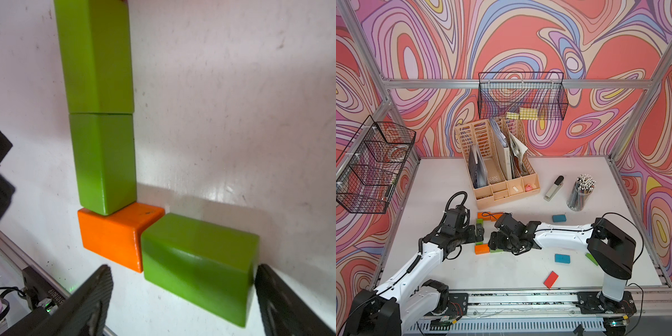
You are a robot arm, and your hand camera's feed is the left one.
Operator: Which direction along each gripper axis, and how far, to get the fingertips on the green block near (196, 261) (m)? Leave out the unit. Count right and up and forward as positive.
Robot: [+0.004, +0.007, +0.002]
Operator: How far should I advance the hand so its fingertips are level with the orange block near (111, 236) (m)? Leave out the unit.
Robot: 0.031
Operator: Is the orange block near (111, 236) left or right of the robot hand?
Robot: left
